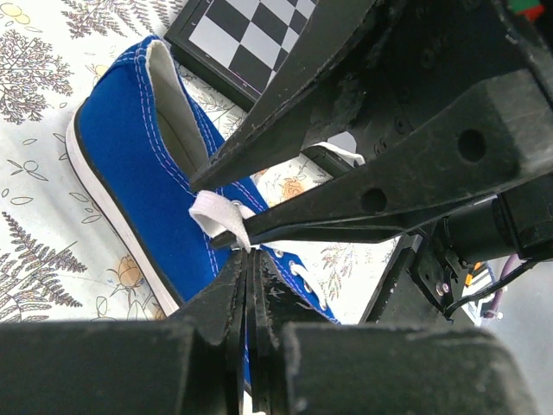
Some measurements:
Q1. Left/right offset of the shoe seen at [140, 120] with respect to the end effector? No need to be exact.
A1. 2 inches to the left or so.

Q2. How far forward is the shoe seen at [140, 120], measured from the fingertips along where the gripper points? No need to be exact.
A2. About 3 inches, forward only.

